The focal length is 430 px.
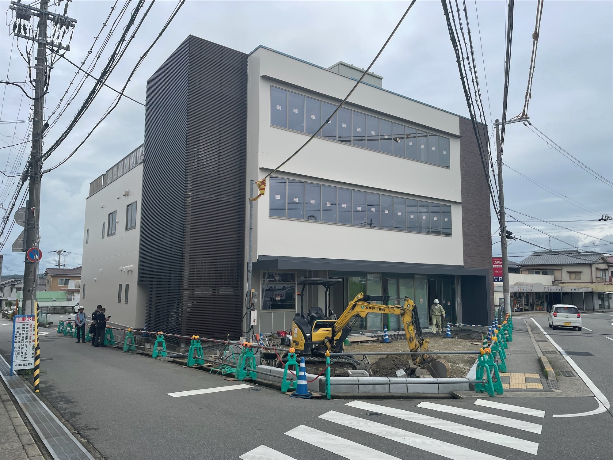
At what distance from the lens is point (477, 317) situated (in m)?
26.2

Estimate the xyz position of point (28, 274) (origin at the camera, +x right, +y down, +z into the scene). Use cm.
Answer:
(-869, 140, 1352)

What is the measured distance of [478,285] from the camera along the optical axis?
26703mm

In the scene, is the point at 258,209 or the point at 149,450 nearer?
the point at 149,450

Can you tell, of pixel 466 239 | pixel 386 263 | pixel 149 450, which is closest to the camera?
pixel 149 450

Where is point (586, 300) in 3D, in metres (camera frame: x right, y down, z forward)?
(37.08, 9.29, 57.31)

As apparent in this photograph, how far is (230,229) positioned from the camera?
59.8 feet

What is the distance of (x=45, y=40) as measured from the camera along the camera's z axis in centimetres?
1491

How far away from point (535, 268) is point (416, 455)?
2451 inches

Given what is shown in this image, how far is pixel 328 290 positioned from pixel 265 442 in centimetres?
825

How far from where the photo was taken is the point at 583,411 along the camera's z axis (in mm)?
8242

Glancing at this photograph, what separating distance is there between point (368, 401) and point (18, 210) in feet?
41.8

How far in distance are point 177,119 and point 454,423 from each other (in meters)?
16.1

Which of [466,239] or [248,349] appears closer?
[248,349]

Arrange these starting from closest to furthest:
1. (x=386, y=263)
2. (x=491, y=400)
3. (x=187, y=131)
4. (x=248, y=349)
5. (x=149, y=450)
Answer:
1. (x=149, y=450)
2. (x=491, y=400)
3. (x=248, y=349)
4. (x=187, y=131)
5. (x=386, y=263)

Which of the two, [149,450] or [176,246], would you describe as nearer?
[149,450]

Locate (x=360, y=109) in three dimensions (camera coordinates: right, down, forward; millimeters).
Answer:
(2699, -6058, 21734)

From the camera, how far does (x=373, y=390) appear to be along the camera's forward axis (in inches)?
384

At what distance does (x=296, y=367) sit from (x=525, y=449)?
5123mm

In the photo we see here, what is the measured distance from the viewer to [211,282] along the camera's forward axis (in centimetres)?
1739

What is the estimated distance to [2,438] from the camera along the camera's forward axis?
21.9 feet

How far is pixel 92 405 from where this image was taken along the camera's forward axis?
873cm

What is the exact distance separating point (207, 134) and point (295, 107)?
164 inches
